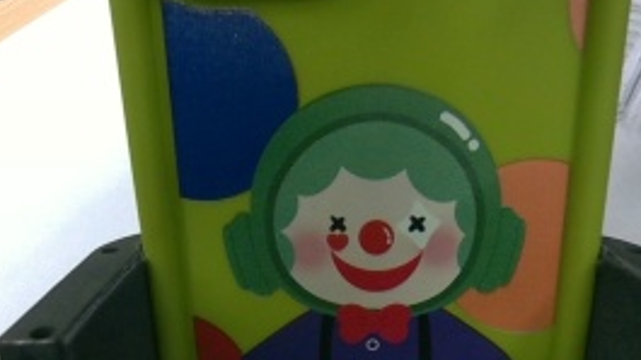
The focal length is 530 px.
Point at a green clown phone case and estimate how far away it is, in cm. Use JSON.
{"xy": [373, 73], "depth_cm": 7.3}
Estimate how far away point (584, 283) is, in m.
0.083
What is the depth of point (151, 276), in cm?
8.2
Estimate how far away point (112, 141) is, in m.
0.284
